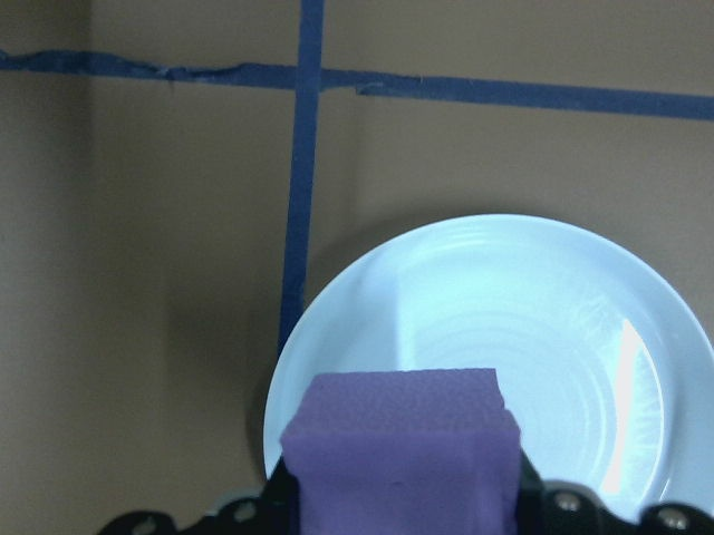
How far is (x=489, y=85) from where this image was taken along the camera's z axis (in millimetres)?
221

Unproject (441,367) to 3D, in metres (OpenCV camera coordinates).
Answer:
(0.035, 0.044, 0.228)

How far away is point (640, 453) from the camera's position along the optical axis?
0.229m

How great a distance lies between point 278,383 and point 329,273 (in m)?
0.053

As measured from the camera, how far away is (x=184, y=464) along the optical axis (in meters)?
0.237

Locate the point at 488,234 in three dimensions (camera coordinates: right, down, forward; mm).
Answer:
(53, -14, 217)

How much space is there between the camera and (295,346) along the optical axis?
0.219 meters

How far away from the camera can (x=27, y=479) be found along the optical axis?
0.240 metres

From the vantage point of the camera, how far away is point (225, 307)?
23.1cm

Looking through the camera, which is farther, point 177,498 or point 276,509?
point 177,498

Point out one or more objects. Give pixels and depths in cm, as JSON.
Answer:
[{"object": "purple block", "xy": [404, 450], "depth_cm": 12.3}, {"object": "pale blue plate", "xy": [491, 334], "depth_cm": 22.6}]

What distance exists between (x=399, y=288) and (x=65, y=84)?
0.564ft

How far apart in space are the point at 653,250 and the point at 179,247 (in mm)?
209

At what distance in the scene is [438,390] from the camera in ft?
0.463

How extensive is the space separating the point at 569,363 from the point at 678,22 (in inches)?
5.96

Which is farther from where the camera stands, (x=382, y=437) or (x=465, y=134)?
(x=465, y=134)

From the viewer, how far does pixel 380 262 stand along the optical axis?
218 millimetres

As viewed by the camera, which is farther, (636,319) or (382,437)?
(636,319)
